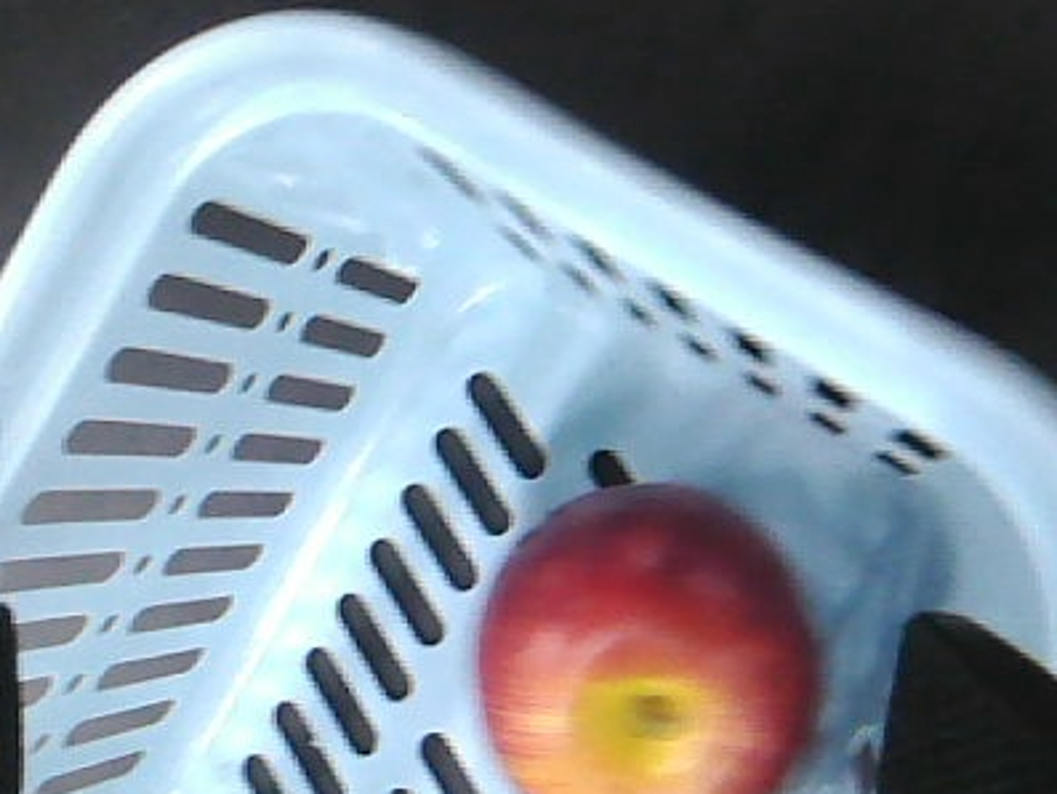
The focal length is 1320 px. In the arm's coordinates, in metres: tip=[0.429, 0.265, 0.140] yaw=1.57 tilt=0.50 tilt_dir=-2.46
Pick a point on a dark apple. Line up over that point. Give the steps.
Dark apple: at (645, 651)
Spot straight below the gripper: (714, 533)
Gap right in the picture ≈ -0.014 m
Gap up in the picture ≈ -0.025 m
Picture right, in the arm's axes = (cos(yaw), sin(yaw)) = (cos(1.57), sin(1.57)) = (0.001, 1.000)
Picture up, in the arm's axes = (-sin(yaw), cos(yaw)) = (-1.000, 0.001)
Move = gap right × picture right + gap up × picture up = -0.014 × (0.001, 1.000) + (-0.025) × (-1.000, 0.001) = (0.025, -0.014) m
Goal = tip + move = (0.429, 0.265) + (0.025, -0.014) = (0.454, 0.251) m
Distance to move = √(0.025² + (-0.014)²) = 0.029 m
Lined up before the move (within 0.02 m)? 0.029 ≥ 0.02, so no
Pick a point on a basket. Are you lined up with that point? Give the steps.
Basket: at (334, 310)
Spot straight below the gripper: (714, 533)
Gap right in the picture ≈ -0.085 m
Gap up in the picture ≈ 0.047 m
Picture right, in the arm's axes = (cos(yaw), sin(yaw)) = (cos(1.57), sin(1.57)) = (0.001, 1.000)
Picture up, in the arm's axes = (-sin(yaw), cos(yaw)) = (-1.000, 0.001)
Move = gap right × picture right + gap up × picture up = -0.085 × (0.001, 1.000) + 0.047 × (-1.000, 0.001) = (-0.047, -0.085) m
Goal = tip + move = (0.429, 0.265) + (-0.047, -0.085) = (0.382, 0.180) m
Distance to move = √((-0.047)² + (-0.085)²) = 0.097 m
Lined up (within 0.02 m)? 0.097 ≥ 0.02, so no
